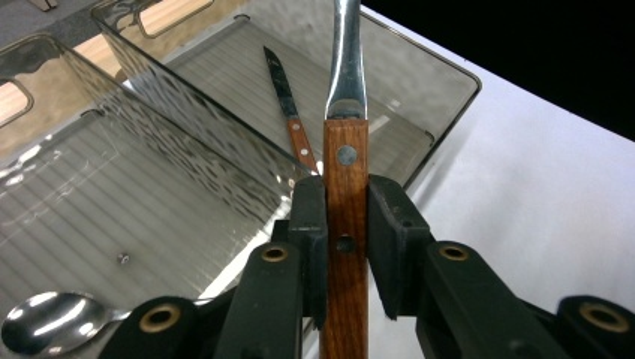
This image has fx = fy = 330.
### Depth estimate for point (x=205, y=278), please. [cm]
22.6 cm.

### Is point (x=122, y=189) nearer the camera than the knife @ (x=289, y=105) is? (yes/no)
Yes.

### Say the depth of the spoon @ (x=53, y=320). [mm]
The depth is 188 mm.

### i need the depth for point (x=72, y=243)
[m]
It's about 0.228 m away.

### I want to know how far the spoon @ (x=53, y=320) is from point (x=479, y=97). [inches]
It's about 15.9 in.

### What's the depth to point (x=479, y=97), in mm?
Its depth is about 347 mm.

